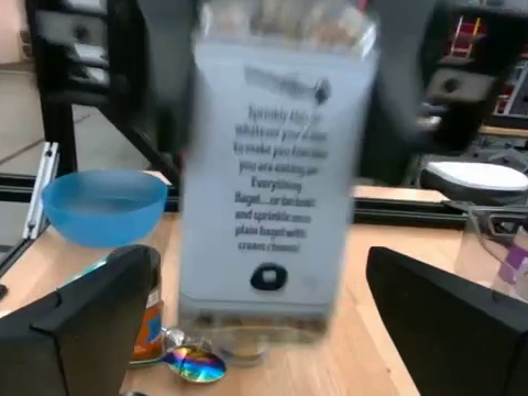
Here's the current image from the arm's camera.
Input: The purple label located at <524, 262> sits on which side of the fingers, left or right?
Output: Right, no doubt.
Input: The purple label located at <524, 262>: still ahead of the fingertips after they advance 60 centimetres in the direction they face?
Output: no
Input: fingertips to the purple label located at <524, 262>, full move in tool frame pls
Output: Go 33.0 centimetres to the right, 15.2 centimetres down and 25.4 centimetres forward.
